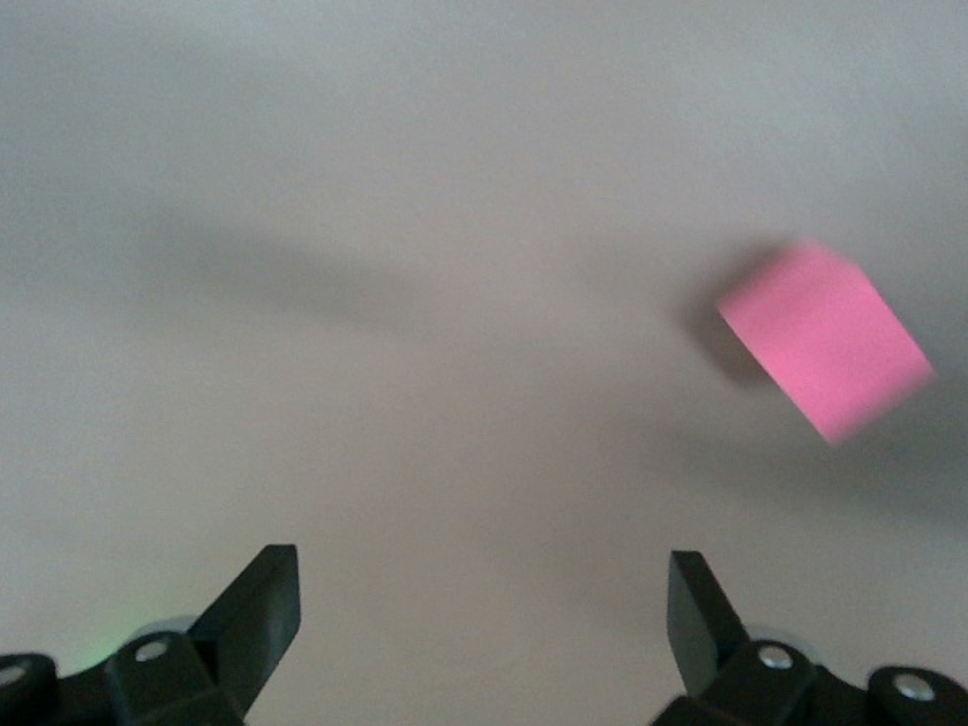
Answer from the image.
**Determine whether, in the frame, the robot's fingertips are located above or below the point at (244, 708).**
above

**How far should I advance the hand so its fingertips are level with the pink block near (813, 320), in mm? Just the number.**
130

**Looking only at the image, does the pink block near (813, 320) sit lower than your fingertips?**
no

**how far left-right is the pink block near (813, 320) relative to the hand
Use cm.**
right 14.3

